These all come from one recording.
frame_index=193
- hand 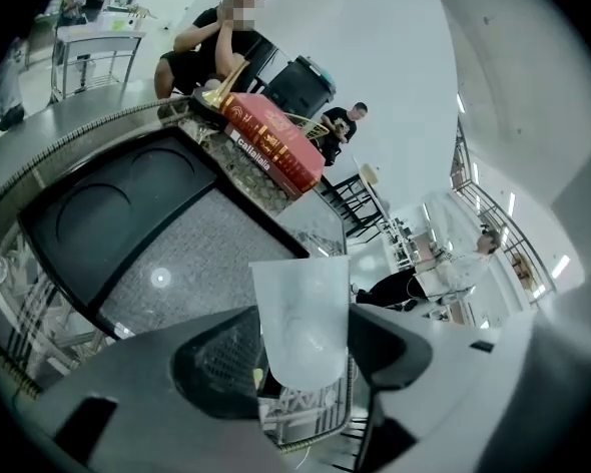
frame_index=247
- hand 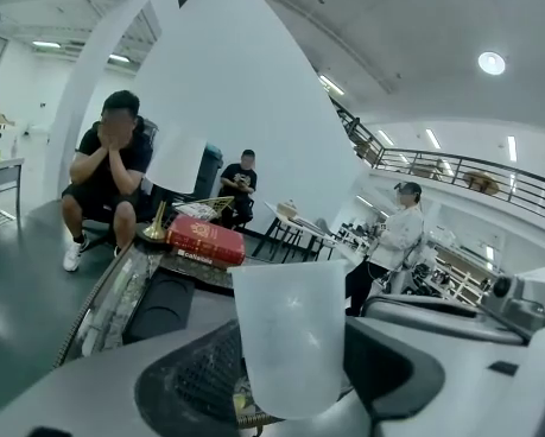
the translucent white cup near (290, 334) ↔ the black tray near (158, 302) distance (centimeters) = 38
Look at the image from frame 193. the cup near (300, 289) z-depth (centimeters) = 7
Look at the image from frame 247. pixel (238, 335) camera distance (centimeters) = 8
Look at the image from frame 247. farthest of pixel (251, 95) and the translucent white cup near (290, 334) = pixel (251, 95)
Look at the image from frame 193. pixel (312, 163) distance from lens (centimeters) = 34
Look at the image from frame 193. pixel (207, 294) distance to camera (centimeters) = 15
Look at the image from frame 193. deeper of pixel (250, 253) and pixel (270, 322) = pixel (250, 253)
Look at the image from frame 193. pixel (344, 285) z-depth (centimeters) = 8
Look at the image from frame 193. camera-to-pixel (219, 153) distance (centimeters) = 27
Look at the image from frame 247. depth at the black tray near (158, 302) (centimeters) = 33
